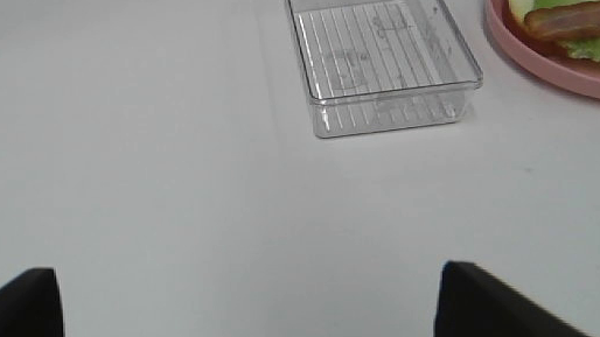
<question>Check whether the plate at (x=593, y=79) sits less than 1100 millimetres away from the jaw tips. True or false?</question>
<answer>true</answer>
